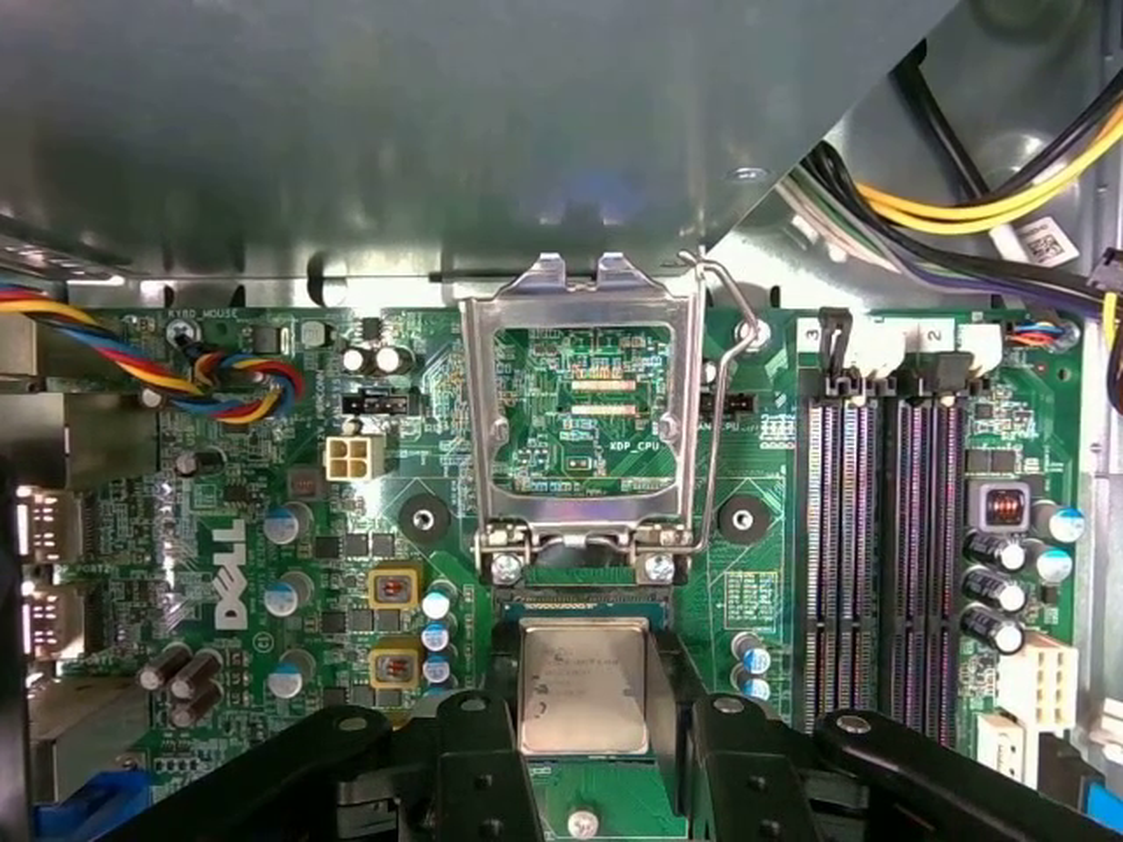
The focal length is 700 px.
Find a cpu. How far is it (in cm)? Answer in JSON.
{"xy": [585, 676], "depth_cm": 15.8}
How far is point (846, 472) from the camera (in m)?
0.160
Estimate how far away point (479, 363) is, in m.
0.148
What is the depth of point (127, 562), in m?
0.164
